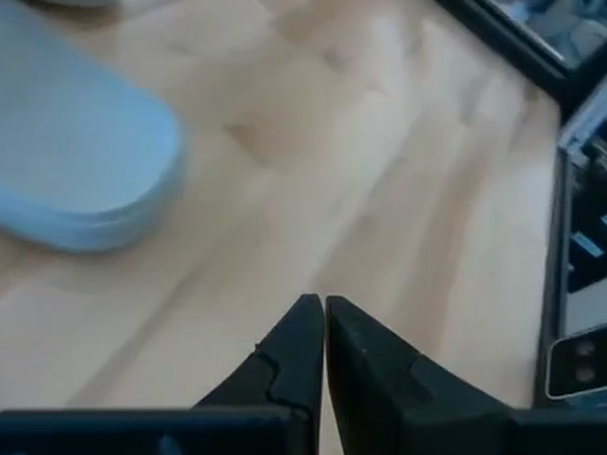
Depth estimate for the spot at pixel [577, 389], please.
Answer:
The depth is 24.3 cm.
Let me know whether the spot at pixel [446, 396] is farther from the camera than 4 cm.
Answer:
Yes
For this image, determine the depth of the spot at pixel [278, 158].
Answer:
Roughly 29.3 cm from the viewpoint.
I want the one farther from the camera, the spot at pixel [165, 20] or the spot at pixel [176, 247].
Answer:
The spot at pixel [165, 20].
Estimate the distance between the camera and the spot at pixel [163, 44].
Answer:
Maybe 29.4 cm.
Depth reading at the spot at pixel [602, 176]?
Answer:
Estimated at 60.4 cm.
